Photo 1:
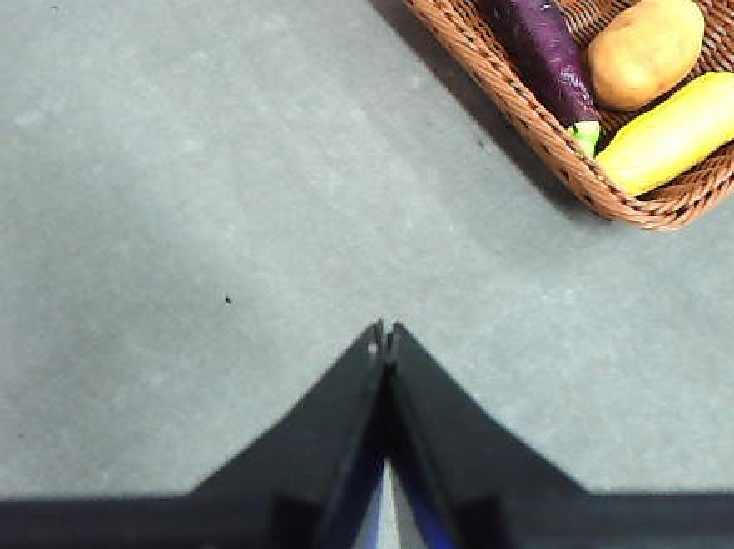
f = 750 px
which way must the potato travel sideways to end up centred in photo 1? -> left
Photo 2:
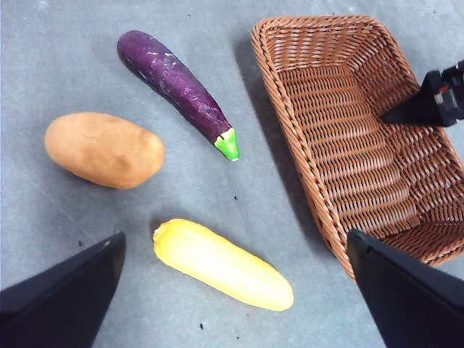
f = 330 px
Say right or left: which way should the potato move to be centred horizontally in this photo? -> right
